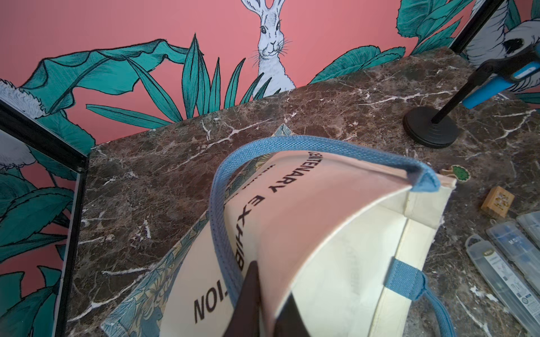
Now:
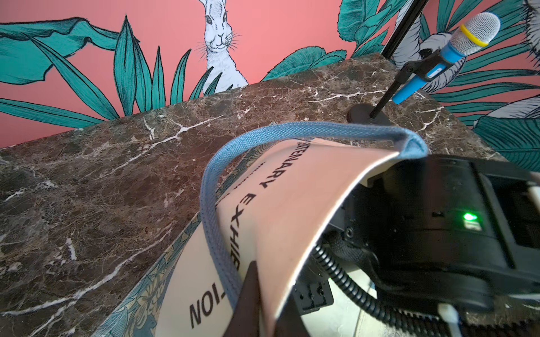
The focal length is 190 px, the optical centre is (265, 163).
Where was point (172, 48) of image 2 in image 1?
[229, 58]
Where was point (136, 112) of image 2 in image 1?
[196, 115]
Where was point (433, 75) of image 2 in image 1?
[522, 75]
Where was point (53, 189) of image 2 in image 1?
[135, 179]
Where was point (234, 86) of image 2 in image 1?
[281, 90]
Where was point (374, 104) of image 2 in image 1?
[437, 106]
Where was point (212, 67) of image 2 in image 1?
[262, 73]
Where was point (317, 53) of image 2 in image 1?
[371, 53]
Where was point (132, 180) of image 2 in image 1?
[192, 175]
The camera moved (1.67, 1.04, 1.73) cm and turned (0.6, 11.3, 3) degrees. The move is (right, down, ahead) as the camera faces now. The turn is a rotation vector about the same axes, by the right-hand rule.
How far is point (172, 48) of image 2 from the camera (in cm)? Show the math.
In image 1: (229, 58)
Lens distortion: small, but non-square pixels can throw off triangulation
Depth ≈ 39.6 cm
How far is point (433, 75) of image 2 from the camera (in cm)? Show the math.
In image 1: (522, 75)
Lens distortion: small, but non-square pixels can throw off triangulation
Depth ≈ 37.1 cm
